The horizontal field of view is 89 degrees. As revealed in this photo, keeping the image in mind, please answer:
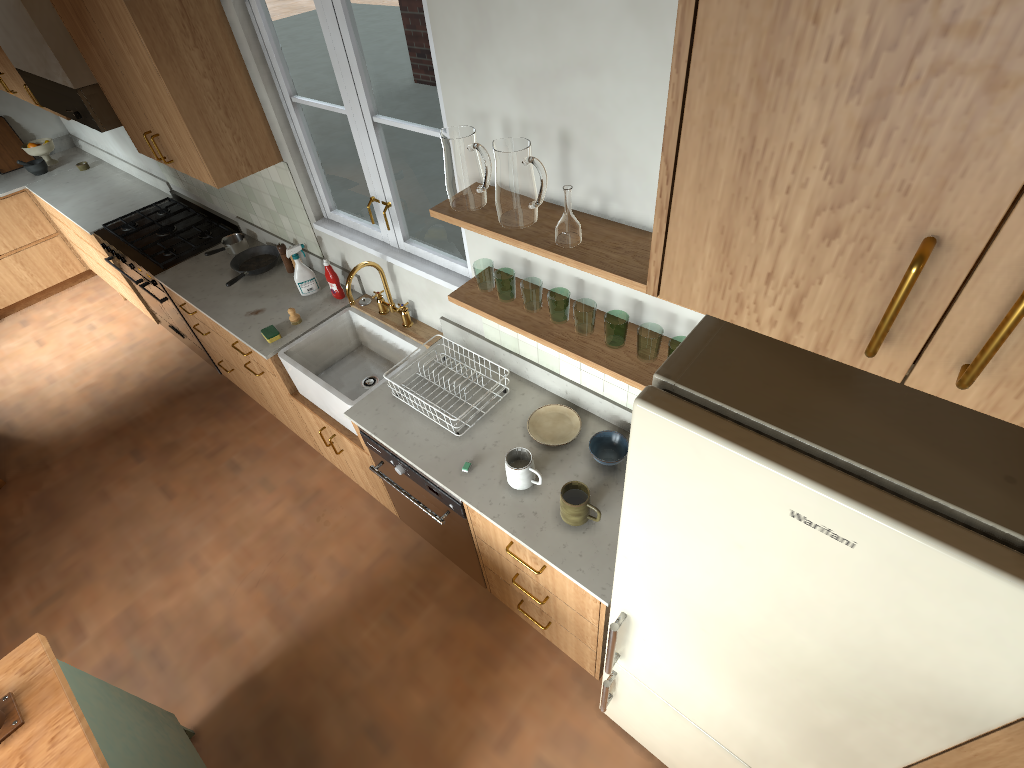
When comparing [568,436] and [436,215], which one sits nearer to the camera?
[436,215]

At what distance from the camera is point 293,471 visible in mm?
3113

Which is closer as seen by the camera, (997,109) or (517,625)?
(997,109)

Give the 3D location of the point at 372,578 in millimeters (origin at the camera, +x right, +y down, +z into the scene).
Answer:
(-692, 965, 2595)

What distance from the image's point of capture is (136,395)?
12.209 feet

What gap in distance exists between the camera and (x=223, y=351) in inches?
123.13

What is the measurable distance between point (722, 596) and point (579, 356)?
767 mm

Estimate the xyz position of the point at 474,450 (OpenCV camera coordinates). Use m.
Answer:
(-0.140, 0.248, 1.951)

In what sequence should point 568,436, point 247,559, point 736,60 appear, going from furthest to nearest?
1. point 247,559
2. point 568,436
3. point 736,60

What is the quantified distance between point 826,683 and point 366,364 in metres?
2.310

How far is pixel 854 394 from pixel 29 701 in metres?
2.165

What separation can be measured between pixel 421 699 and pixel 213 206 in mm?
3254

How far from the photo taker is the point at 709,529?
87.6 centimetres

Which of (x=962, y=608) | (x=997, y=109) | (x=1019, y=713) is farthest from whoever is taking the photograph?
(x=1019, y=713)

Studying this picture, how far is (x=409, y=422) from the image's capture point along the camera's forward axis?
207.9 cm

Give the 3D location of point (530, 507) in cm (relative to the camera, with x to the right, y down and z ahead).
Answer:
(6.2, 41.5, 175.9)

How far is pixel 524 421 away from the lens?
202.9 cm

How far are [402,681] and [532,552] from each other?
105.8 cm

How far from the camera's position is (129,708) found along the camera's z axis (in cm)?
183.3

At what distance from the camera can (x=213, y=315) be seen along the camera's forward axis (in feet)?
8.959

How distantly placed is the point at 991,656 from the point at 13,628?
146.14 inches

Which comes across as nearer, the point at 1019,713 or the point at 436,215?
the point at 1019,713

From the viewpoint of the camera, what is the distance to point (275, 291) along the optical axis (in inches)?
111.83
